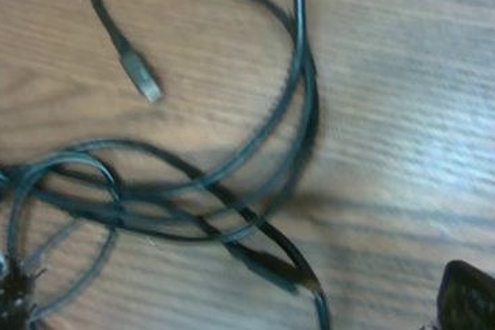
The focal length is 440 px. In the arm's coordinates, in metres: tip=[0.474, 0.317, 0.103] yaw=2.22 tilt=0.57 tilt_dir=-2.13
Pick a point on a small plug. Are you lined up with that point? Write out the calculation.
Small plug: pixel (136, 67)
Going straight down, the gripper lands at: (294, 219)
Gap right in the image ≈ -0.082 m
Gap up in the image ≈ 0.074 m
Image right, in the arm's axes = (cos(yaw), sin(yaw)) = (cos(2.22), sin(2.22)) = (-0.605, 0.797)
Image up, in the arm's axes = (-sin(yaw), cos(yaw)) = (-0.797, -0.605)
Move = gap right × image right + gap up × image up = -0.082 × (-0.605, 0.797) + 0.074 × (-0.797, -0.605) = (-0.009, -0.110) m
Target = tip + move = (0.474, 0.317) + (-0.009, -0.110) = (0.465, 0.207) m
Distance to move = √((-0.009)² + (-0.110)²) = 0.110 m
Lined up (within 0.02 m)? 0.110 ≥ 0.02, so no
